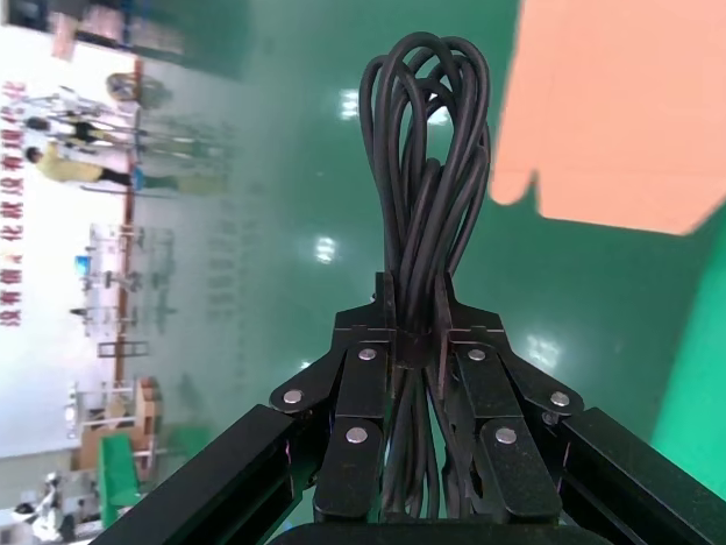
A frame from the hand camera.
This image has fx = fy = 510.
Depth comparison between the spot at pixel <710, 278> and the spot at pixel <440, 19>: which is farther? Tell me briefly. The spot at pixel <440, 19>, it's more distant.
